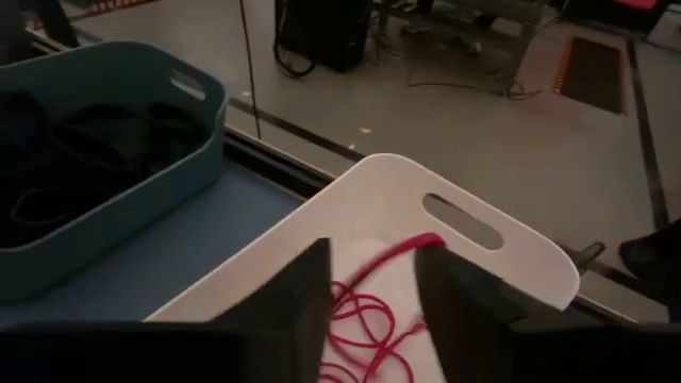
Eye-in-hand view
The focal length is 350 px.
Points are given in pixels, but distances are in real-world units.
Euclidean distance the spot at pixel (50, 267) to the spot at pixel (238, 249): 0.111 m.
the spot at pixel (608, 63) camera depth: 2.980 m.
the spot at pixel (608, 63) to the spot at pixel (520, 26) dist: 1.288 m.
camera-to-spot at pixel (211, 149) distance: 0.266 m.
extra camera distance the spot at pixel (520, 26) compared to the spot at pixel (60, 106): 2.041 m.
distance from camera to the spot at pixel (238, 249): 0.259 m.
